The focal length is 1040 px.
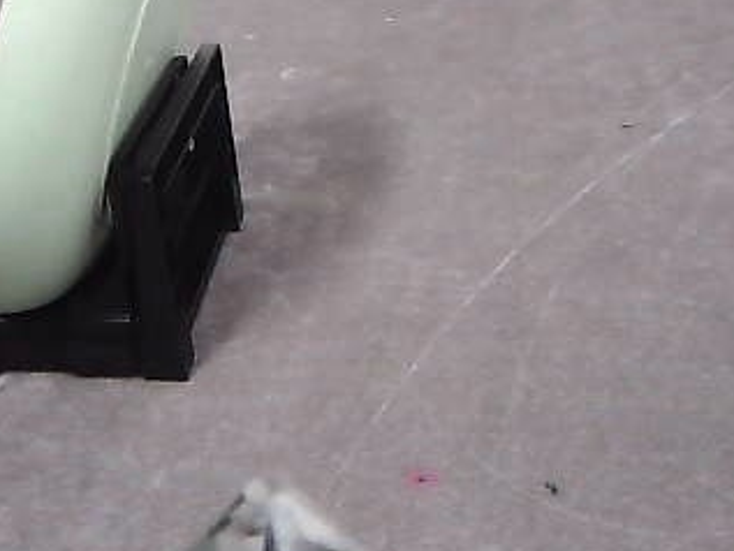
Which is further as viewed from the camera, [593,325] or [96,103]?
[593,325]

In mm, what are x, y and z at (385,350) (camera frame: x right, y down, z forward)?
(6, 26, 366)

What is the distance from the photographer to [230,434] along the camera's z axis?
331 millimetres

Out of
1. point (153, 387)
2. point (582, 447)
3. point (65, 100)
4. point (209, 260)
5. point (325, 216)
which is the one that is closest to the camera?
point (65, 100)

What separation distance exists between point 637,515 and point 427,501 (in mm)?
57

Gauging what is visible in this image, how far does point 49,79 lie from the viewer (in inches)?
10.79

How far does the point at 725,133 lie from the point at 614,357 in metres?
0.183

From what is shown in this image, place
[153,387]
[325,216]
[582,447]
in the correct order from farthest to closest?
[325,216], [153,387], [582,447]

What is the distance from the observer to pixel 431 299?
0.392 metres

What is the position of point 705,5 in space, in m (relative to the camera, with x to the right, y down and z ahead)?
(0.194, -0.155, 0.633)

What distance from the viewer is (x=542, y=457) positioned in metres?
0.315

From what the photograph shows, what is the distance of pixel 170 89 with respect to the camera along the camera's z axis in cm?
37.9

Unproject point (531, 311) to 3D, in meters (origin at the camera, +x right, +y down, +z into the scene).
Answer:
(0.058, 0.013, 0.380)

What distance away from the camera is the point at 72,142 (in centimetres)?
29.0

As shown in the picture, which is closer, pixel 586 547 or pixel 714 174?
pixel 586 547

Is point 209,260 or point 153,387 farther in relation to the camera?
point 209,260

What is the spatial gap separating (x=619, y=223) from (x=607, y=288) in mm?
49

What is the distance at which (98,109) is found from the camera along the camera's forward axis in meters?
0.295

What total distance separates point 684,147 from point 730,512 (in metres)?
0.229

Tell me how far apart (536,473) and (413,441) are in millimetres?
39

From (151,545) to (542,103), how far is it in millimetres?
329

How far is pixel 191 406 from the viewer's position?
0.344m

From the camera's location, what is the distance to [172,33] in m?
0.373
